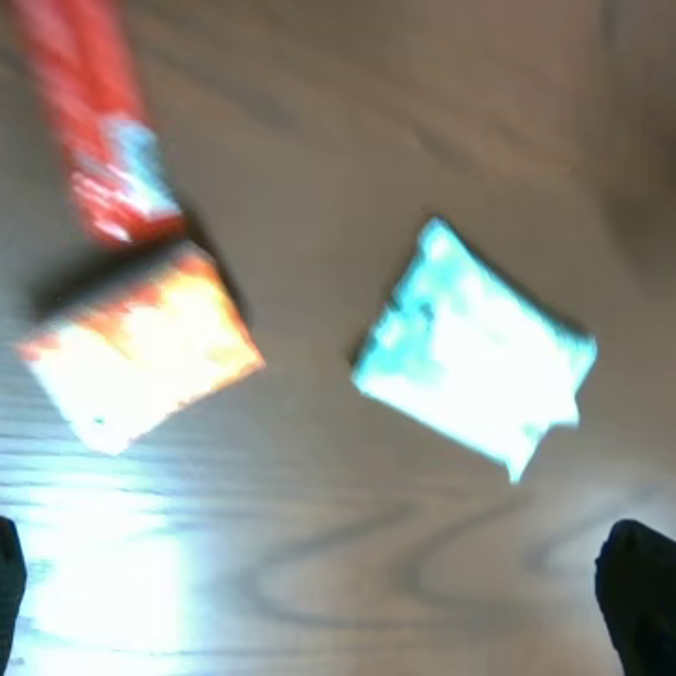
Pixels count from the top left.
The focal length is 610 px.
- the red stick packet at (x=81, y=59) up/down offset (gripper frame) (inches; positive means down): -3
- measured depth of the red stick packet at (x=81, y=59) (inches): 8
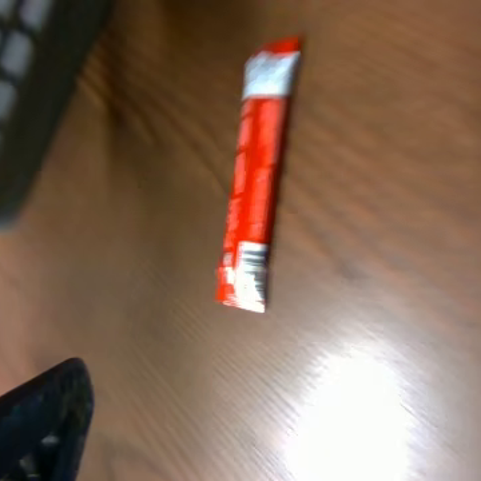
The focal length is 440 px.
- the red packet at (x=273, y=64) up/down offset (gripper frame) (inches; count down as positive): -2
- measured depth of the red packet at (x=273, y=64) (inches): 10
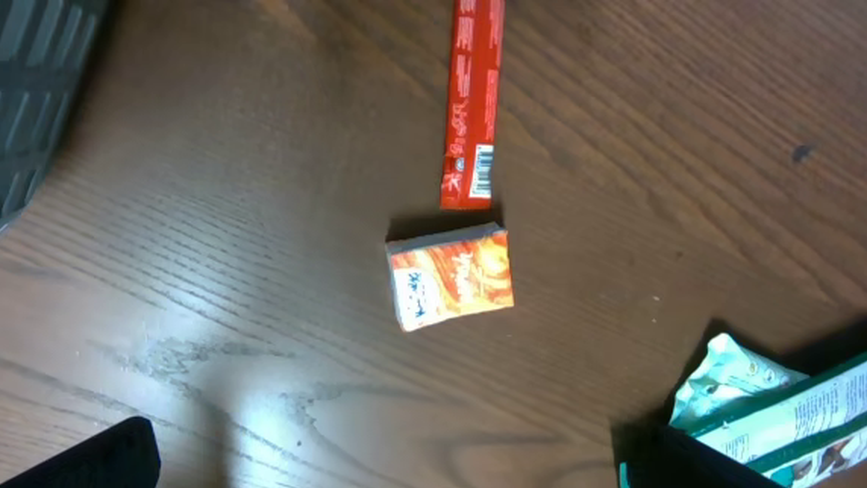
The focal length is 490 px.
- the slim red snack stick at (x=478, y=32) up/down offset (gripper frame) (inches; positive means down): -3
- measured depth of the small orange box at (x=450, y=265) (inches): 12
